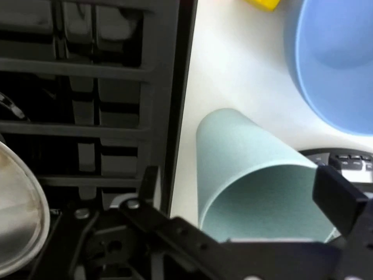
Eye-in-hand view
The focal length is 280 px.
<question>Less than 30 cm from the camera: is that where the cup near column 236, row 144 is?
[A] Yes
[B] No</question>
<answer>A</answer>
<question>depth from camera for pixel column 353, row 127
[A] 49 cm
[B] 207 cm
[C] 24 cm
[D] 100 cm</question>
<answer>C</answer>
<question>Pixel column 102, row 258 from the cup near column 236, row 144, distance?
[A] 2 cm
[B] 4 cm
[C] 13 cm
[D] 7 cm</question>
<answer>C</answer>
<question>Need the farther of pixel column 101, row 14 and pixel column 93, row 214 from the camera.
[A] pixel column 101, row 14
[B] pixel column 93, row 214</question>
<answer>A</answer>
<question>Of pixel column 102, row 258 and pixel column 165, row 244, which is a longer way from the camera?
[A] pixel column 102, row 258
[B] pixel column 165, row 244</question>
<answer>A</answer>
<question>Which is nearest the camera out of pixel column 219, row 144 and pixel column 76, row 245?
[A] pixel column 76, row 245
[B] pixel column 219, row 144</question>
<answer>A</answer>
